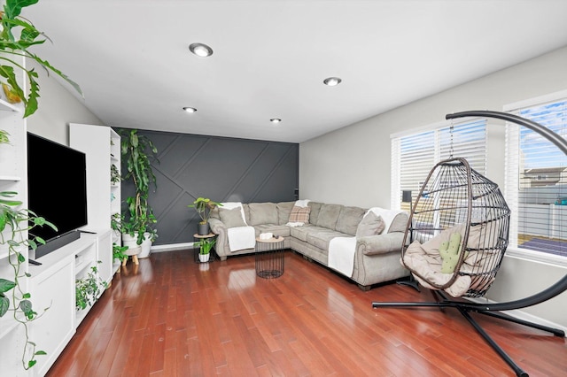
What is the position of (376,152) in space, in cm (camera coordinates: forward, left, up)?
(391, -152, 59)

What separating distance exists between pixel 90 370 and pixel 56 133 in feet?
7.73

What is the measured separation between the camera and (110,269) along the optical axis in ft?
9.59

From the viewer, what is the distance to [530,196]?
2316mm

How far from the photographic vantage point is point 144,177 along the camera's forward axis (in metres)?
4.23

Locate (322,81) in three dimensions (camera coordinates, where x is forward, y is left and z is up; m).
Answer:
(2.65, -0.44, 1.19)

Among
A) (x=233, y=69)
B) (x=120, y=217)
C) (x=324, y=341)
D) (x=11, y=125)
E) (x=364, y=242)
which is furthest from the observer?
(x=120, y=217)

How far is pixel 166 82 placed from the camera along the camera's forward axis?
2.66m

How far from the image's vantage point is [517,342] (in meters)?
1.97

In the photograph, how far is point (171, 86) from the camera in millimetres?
2750

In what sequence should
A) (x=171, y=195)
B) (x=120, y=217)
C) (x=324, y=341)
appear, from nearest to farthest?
(x=324, y=341), (x=120, y=217), (x=171, y=195)

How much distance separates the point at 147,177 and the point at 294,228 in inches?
116

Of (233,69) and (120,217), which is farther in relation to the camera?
(120,217)

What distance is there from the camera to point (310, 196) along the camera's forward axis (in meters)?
5.78

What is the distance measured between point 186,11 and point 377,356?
285 centimetres

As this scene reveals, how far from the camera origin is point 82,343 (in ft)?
6.47

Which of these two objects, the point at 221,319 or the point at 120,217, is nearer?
the point at 221,319

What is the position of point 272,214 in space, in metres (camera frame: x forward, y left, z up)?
(5.37, 0.25, -0.59)

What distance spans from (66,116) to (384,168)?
14.2 ft

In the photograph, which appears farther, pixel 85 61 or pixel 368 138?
pixel 368 138

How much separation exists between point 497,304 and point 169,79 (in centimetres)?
386

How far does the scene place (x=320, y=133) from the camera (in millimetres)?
5117

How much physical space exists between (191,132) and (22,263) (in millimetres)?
3967
